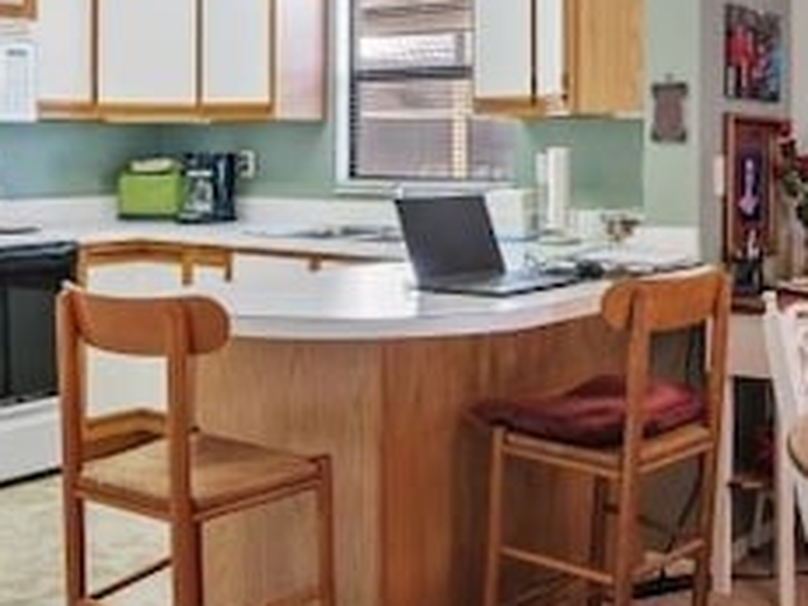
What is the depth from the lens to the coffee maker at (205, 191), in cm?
567.2
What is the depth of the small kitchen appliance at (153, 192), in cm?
559.8
